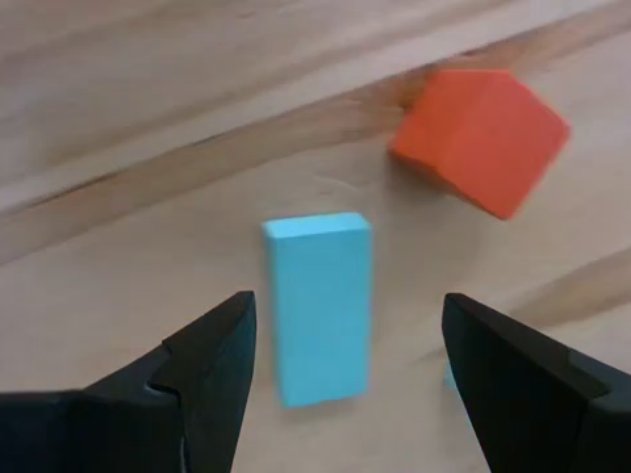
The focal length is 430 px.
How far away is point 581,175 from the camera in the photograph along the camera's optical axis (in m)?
0.147

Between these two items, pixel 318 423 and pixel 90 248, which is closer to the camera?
pixel 90 248

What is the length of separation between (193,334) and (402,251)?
0.262 feet

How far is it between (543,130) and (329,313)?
0.262 ft

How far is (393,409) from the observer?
16.5 centimetres

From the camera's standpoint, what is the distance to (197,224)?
0.119m

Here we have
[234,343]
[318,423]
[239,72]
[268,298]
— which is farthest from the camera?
[318,423]

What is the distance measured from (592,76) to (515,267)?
6.8cm

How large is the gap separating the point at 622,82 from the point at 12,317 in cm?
19.9

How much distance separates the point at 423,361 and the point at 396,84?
0.100 meters

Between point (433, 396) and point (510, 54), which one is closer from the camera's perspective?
point (510, 54)

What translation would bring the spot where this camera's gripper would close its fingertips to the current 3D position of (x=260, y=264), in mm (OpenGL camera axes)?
(-28, 11, -19)

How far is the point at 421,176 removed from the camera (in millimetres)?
130

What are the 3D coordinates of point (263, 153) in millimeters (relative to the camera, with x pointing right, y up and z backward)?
(-14, 23, -117)

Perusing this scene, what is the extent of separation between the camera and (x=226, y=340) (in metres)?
0.079

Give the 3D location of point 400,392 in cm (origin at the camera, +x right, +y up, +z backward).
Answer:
(3.3, -6.0, -16.2)

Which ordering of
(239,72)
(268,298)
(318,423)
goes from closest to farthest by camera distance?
(239,72) < (268,298) < (318,423)

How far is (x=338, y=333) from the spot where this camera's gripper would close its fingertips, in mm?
34

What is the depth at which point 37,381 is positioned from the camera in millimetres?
124

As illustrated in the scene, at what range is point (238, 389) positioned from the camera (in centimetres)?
8.9

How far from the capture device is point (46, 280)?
4.49 inches

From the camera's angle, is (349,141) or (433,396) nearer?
(349,141)

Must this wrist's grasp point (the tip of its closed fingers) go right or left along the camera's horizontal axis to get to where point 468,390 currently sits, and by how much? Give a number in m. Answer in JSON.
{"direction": "right", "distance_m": 0.021}

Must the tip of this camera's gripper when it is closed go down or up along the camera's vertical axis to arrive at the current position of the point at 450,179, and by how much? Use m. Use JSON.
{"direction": "up", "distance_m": 0.034}

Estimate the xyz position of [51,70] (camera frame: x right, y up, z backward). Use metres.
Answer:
(-0.060, 0.038, -0.097)

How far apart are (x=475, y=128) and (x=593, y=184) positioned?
0.080 metres

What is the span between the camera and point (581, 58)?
0.131 metres
